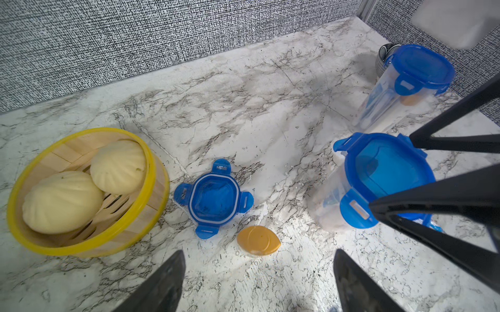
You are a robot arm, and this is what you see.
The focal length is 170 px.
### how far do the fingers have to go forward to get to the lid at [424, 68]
About 8.3 in.

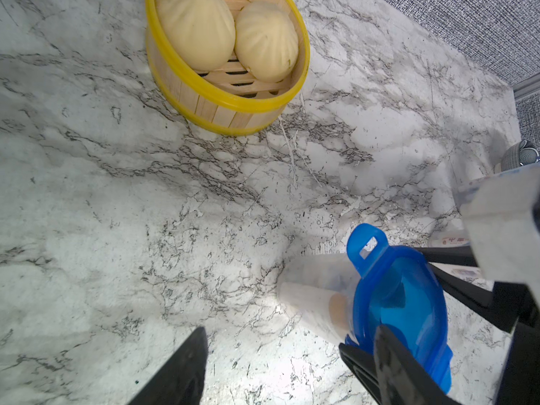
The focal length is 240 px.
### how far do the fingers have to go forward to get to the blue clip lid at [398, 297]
About 2.0 in.

